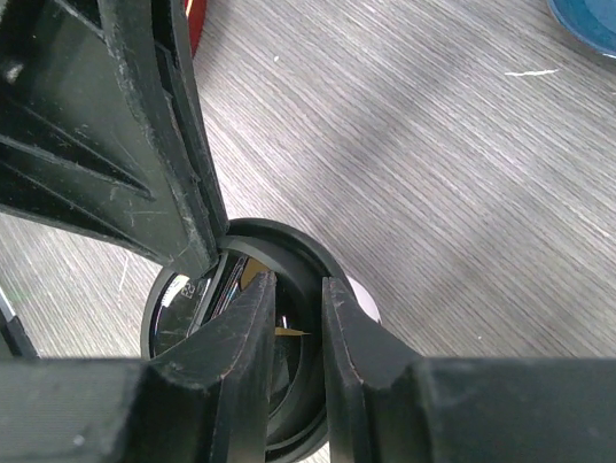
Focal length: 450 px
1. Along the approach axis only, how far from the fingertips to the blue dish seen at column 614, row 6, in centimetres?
Roughly 15.1 cm.
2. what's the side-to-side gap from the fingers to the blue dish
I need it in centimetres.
Probably 15.8 cm right.
